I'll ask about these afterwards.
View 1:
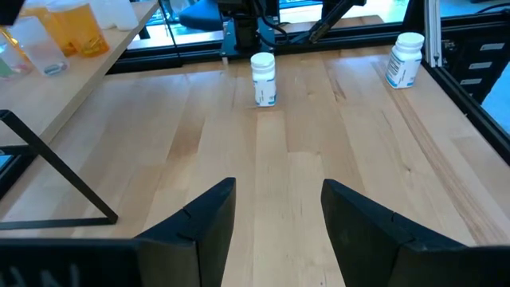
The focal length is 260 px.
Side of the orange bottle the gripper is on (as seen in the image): right
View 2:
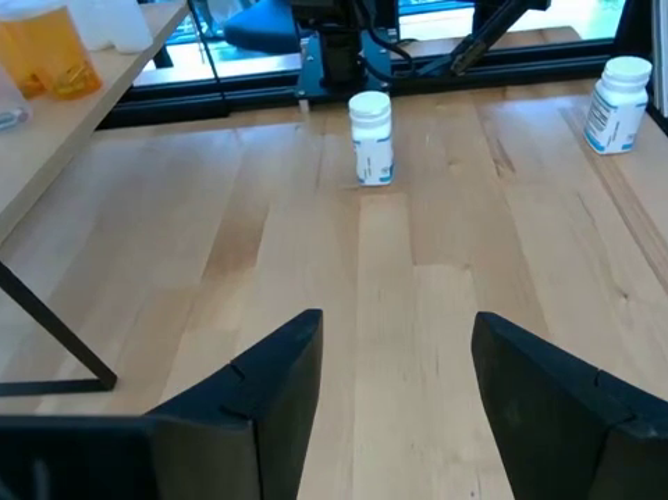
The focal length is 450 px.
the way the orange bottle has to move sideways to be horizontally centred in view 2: right.
